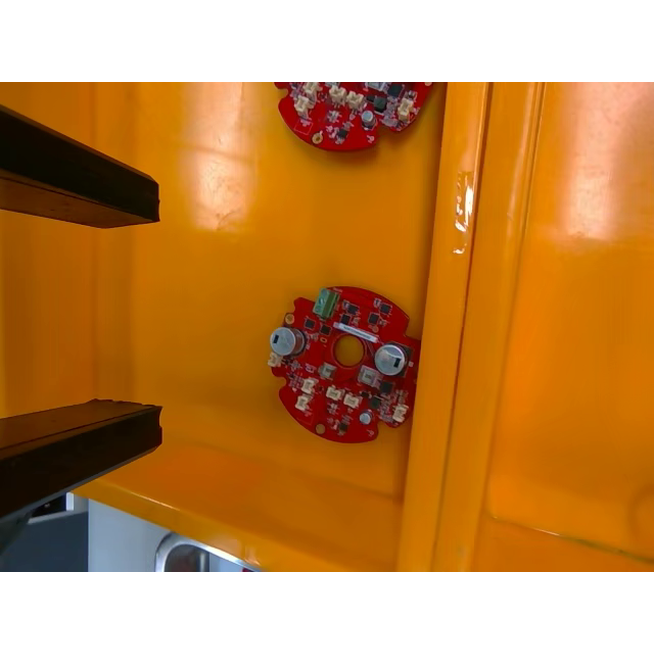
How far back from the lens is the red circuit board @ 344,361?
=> 24.2 cm
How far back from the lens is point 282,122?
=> 24.6 cm
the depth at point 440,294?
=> 16.0 cm
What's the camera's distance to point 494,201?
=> 15.0 cm
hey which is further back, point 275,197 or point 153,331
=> point 153,331
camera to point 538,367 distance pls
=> 20.8 cm
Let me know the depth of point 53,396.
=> 29.8 cm
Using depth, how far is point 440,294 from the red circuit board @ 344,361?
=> 9.6 cm
